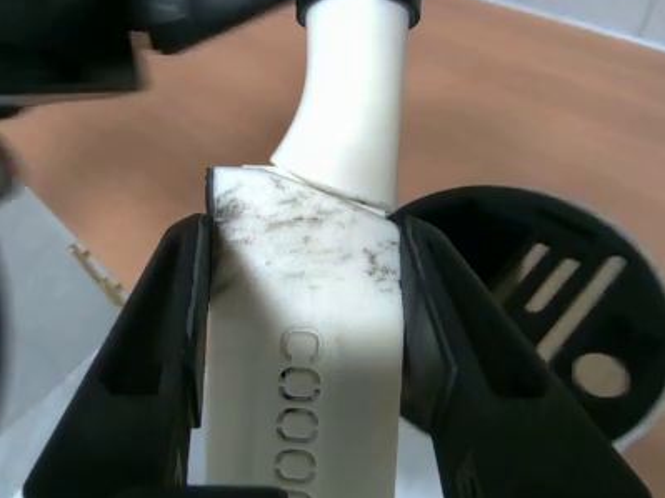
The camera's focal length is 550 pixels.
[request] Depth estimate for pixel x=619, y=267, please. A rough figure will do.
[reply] 0.27 metres
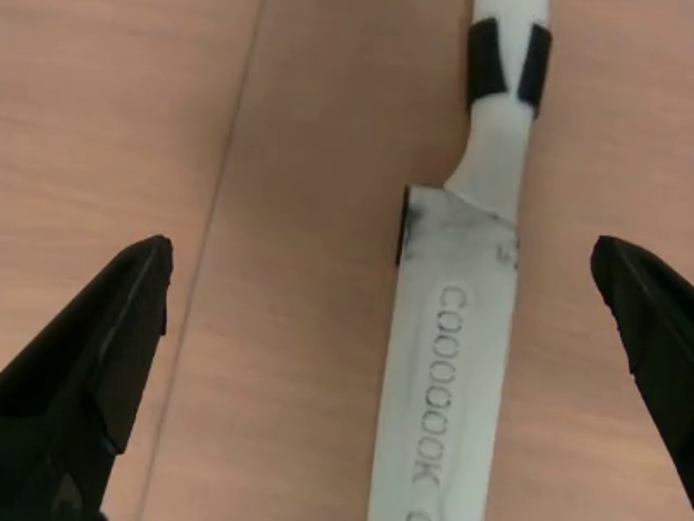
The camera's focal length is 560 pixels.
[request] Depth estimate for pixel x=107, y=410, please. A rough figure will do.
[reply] 0.09 metres
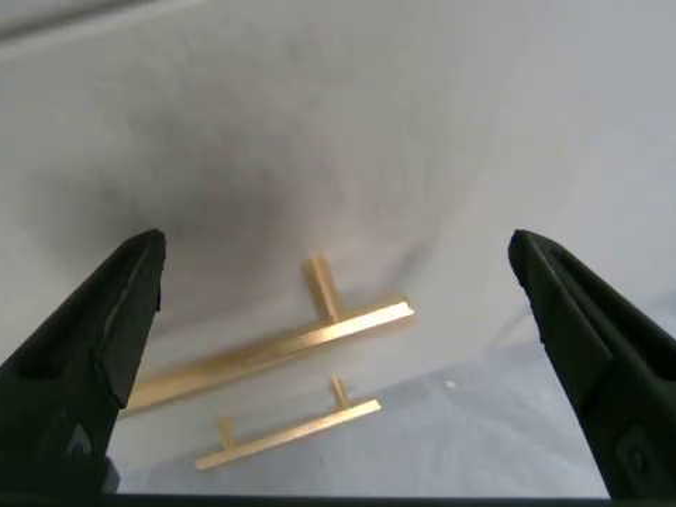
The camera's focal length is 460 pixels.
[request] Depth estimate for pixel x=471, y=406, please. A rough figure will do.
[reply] 0.58 metres
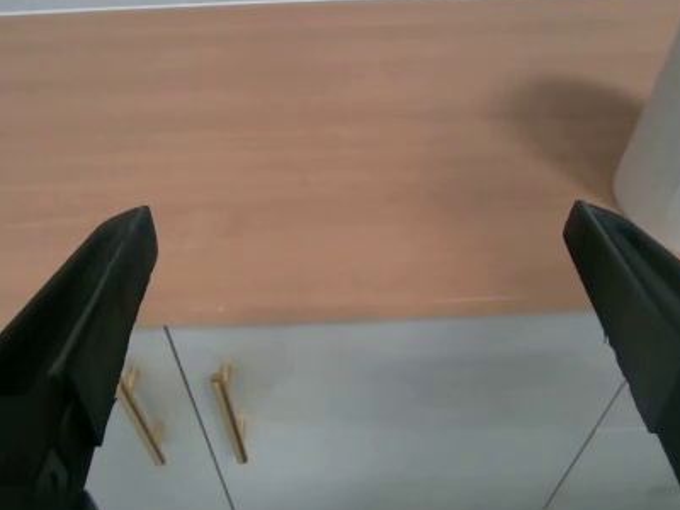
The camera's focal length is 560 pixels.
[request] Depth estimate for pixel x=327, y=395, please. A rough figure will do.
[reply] 0.50 metres
